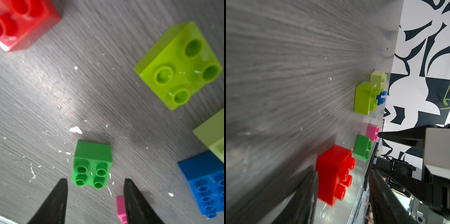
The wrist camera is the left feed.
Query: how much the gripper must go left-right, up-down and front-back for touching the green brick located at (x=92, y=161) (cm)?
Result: left by 0.6, up by 1.0 and forward by 1.2
